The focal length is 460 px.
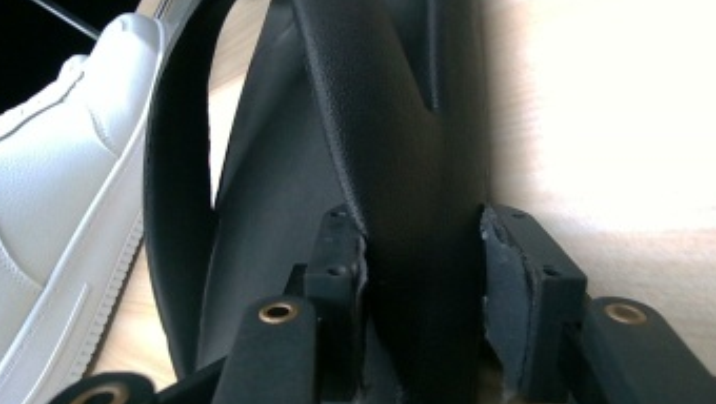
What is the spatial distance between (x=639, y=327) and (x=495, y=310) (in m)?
0.03

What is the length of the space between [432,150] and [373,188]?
0.056ft

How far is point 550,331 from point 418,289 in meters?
0.03

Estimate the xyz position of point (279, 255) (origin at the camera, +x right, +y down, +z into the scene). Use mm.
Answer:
(-28, 19, 164)

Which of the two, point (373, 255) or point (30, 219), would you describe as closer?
point (373, 255)

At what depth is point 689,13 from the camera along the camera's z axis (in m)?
0.11

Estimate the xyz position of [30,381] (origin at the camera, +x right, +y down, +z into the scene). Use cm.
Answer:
(-16.5, 9.1, 23.6)

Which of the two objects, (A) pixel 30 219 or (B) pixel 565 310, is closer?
(B) pixel 565 310

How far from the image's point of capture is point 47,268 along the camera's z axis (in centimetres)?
24.4

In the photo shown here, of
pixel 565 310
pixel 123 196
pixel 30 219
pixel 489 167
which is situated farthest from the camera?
pixel 123 196

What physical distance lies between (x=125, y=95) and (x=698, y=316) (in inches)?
11.81

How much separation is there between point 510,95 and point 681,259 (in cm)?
6.7

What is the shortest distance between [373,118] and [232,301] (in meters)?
0.11

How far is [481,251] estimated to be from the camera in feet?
0.30

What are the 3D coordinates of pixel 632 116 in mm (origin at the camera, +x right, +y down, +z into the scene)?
(67, -21, 107)

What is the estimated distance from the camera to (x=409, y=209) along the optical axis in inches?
3.48

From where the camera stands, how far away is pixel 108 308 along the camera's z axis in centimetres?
26.3

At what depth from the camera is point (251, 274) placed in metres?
0.17

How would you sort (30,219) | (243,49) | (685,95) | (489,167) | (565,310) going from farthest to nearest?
(243,49), (30,219), (489,167), (685,95), (565,310)

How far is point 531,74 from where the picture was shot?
133 millimetres

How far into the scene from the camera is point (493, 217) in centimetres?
9.1

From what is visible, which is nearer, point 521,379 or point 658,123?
point 521,379

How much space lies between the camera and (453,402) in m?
0.08
